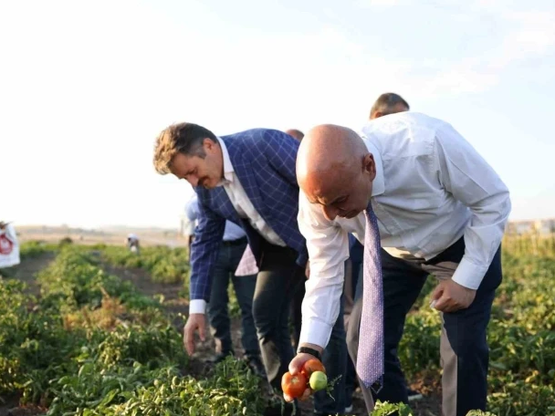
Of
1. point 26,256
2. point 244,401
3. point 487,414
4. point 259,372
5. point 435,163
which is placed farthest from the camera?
point 26,256

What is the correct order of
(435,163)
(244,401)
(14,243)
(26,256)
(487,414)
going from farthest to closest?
(26,256), (14,243), (244,401), (435,163), (487,414)

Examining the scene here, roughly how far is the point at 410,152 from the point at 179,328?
4.98 metres

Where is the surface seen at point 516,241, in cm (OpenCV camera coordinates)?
(965, 135, 2513)

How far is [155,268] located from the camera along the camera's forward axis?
53.1ft

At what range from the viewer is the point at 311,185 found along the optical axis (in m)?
2.12

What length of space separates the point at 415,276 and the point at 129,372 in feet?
5.75

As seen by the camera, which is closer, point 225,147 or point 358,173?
point 358,173

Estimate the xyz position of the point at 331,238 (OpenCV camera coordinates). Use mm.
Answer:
(230, 130, 2637)

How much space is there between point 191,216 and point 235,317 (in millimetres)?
2569

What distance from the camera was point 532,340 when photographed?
4.23 meters

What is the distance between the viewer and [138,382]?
3172mm

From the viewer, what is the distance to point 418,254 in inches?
108

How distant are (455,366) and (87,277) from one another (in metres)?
8.93

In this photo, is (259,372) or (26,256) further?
(26,256)

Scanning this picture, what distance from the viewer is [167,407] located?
267 centimetres

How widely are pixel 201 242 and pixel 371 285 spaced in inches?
57.3

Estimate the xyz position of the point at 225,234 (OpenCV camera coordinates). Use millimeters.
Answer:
(-423, 221, 5101)

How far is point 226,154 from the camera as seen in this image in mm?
3342

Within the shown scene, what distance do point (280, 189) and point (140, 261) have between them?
16705 millimetres

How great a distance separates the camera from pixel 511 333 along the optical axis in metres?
4.62

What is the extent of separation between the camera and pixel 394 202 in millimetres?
2515

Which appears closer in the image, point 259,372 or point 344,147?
point 344,147
